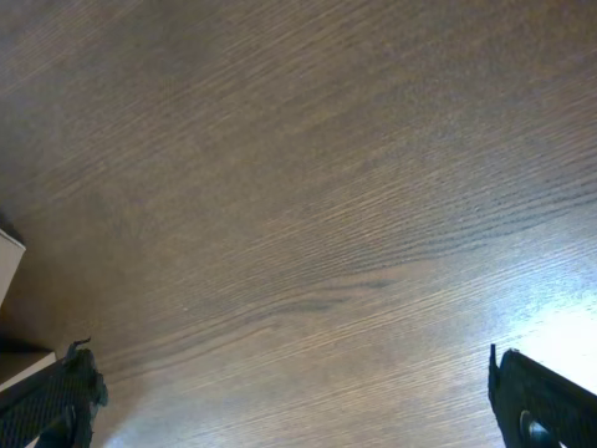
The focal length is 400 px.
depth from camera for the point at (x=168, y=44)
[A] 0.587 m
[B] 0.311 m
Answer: B
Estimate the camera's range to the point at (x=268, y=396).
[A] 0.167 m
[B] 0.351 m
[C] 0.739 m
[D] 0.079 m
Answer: B
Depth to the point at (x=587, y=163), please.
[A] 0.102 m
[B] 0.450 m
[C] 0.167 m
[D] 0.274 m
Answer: D
